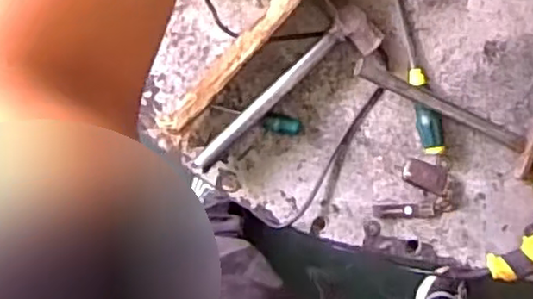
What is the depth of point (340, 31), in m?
0.931
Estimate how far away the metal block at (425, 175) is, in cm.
98.4
